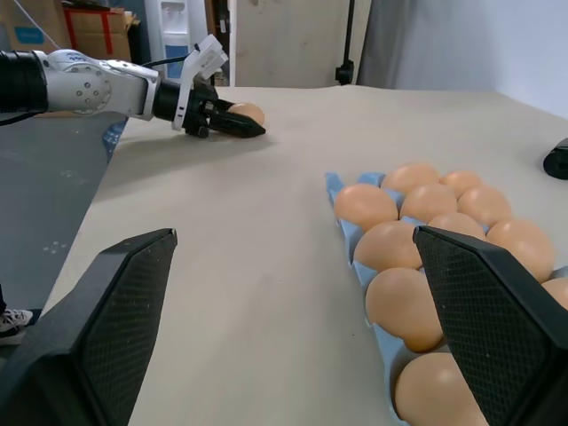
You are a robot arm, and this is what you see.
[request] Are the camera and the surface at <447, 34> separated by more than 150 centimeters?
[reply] no
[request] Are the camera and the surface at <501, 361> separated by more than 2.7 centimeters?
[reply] yes
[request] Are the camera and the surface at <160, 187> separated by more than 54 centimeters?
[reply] no
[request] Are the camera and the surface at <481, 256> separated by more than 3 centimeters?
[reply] yes
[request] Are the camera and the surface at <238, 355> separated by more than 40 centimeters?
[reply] no
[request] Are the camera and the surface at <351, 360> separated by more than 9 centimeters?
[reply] yes
